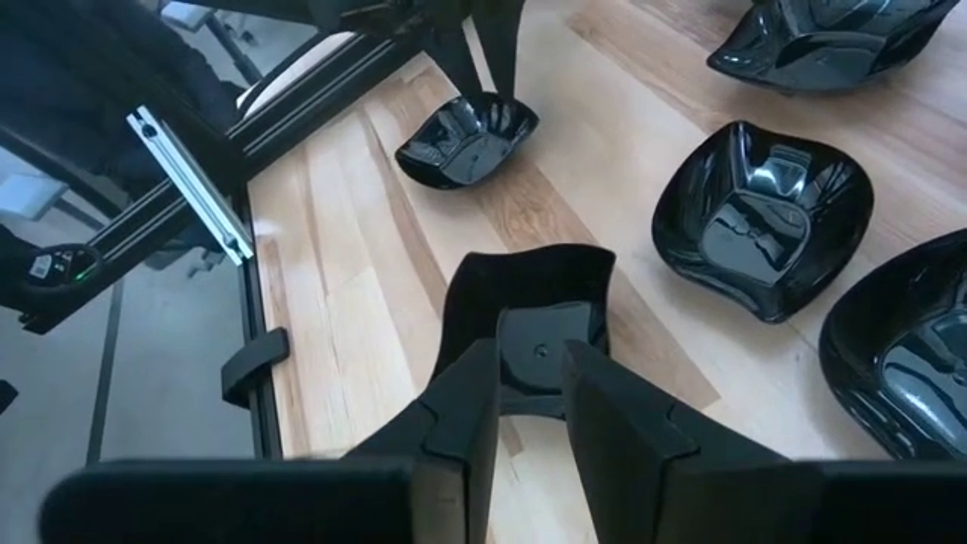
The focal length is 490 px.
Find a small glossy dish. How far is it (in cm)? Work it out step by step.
Location: (481, 126)
Edge pixels: (423, 184), (505, 101)
Apparent size = sqrt((505 - 423)**2 + (184 - 101)**2) = 117 px
Physical size ~ 7.6 cm
Distance from the camera = focal length * physical size / apparent size = 490 * 7.6 / 117 = 31.8 cm
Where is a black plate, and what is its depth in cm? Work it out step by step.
Location: (763, 210)
Edge pixels: (680, 168), (847, 261)
Apparent size = sqrt((847 - 680)**2 + (261 - 168)**2) = 191 px
Physical size ~ 7.9 cm
Distance from the camera = focal length * physical size / apparent size = 490 * 7.9 / 191 = 20.3 cm
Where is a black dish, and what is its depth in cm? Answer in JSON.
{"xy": [810, 46], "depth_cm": 24.0}
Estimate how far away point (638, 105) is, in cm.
29.8
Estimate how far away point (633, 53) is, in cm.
32.0
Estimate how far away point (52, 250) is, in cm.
46.4
